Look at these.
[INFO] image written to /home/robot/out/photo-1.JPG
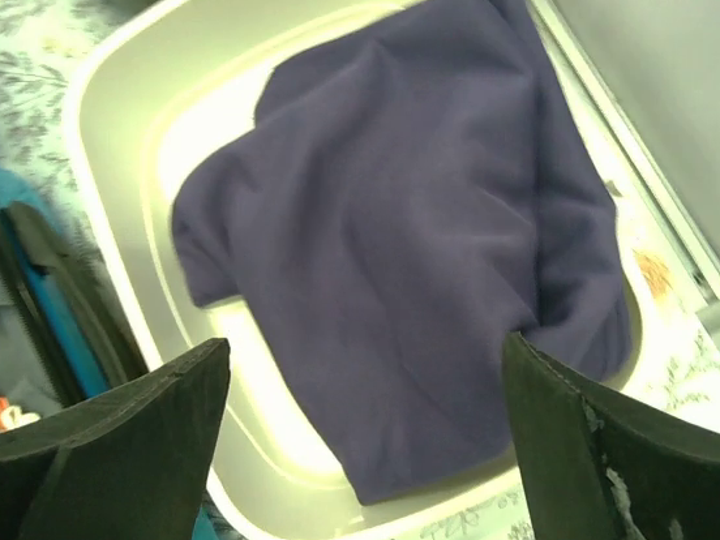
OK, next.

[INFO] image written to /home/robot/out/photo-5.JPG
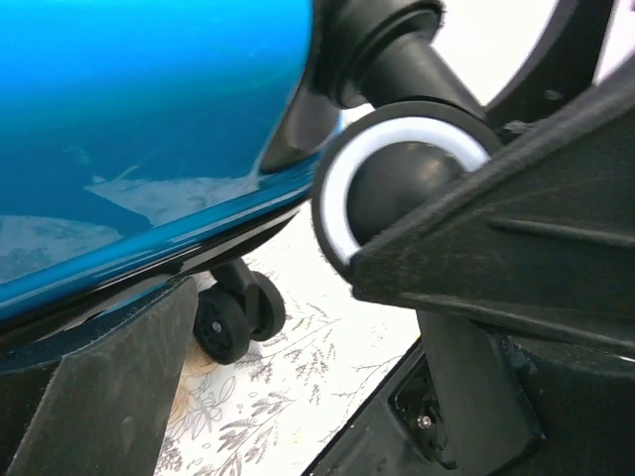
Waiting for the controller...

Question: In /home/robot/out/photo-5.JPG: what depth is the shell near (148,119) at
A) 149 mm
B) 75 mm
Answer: B

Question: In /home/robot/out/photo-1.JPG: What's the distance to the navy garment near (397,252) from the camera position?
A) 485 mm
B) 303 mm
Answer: B

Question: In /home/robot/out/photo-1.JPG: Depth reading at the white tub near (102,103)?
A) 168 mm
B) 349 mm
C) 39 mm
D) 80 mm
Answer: B

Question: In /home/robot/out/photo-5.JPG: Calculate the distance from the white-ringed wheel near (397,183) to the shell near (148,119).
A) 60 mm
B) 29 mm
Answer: A

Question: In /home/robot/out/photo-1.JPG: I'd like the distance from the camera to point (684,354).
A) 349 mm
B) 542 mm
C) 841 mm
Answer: A

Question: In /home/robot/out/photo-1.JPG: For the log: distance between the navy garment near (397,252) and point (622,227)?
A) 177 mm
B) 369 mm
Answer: A

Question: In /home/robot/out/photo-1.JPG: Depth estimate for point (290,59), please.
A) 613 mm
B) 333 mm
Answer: B

